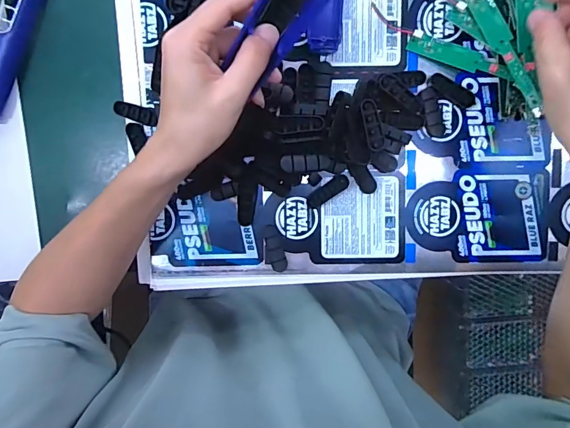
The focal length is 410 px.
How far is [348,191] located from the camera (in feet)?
1.379

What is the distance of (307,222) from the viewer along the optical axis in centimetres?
42.3

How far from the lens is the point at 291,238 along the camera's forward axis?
16.58 inches

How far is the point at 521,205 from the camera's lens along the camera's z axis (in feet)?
1.383

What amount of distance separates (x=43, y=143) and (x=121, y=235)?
0.166m

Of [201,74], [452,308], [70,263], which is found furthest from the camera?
[452,308]

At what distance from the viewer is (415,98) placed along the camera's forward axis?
396 millimetres

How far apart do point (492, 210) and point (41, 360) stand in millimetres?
437

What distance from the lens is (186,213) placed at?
42.2cm

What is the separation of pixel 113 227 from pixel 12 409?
0.147 meters

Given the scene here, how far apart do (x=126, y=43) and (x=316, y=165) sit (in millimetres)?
228

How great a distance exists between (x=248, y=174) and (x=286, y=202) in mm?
50

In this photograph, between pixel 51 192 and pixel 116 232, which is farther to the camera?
pixel 51 192

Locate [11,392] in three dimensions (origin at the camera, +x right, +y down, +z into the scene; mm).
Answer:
(-205, 133, 309)

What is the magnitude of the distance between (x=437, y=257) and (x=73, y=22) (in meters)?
0.438

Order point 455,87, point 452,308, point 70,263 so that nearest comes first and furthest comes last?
point 70,263
point 455,87
point 452,308

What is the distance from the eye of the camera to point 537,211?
42.1 centimetres

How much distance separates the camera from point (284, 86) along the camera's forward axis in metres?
0.390

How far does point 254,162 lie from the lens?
404 mm

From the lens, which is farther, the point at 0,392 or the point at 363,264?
the point at 363,264

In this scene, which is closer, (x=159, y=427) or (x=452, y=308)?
(x=159, y=427)

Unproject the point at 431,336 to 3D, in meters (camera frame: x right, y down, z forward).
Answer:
(0.324, 0.271, 0.915)

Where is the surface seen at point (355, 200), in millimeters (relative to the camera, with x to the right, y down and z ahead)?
(72, -13, 421)
